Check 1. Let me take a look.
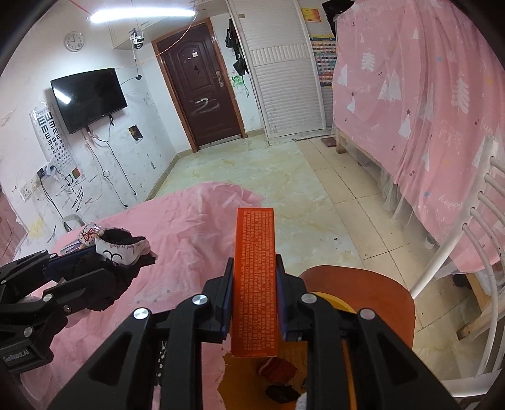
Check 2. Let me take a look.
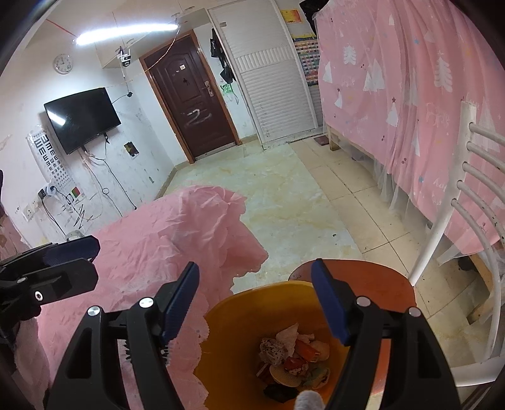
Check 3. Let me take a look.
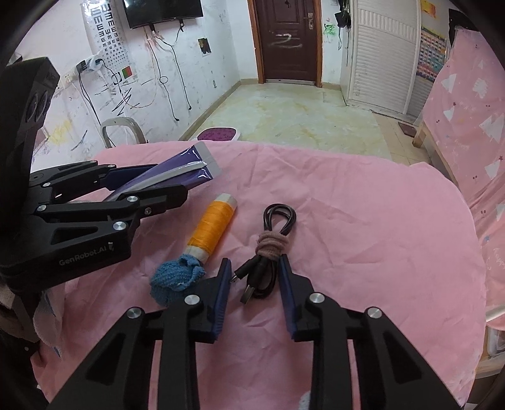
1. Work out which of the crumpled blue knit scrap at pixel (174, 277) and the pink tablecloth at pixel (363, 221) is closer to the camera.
The crumpled blue knit scrap.
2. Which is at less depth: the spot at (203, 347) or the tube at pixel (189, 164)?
The spot at (203, 347).
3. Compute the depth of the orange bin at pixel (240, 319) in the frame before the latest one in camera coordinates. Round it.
0.3 metres.
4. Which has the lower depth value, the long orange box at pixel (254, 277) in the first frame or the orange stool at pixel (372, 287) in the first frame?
The long orange box.
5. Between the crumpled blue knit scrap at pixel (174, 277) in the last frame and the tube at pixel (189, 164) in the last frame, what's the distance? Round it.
0.1 metres.
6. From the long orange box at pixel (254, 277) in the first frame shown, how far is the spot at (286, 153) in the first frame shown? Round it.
2.1 metres.
